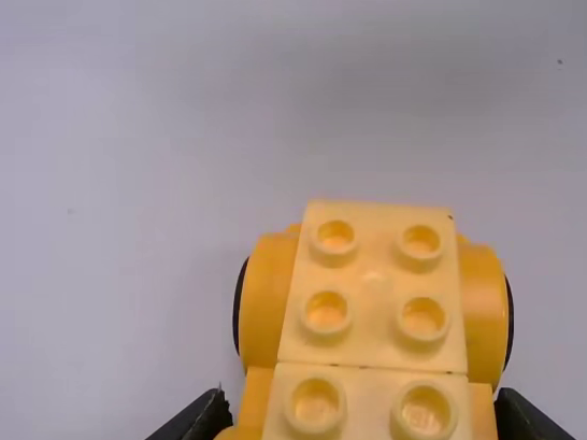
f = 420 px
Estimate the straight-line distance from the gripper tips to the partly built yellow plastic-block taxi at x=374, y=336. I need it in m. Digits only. 0.031
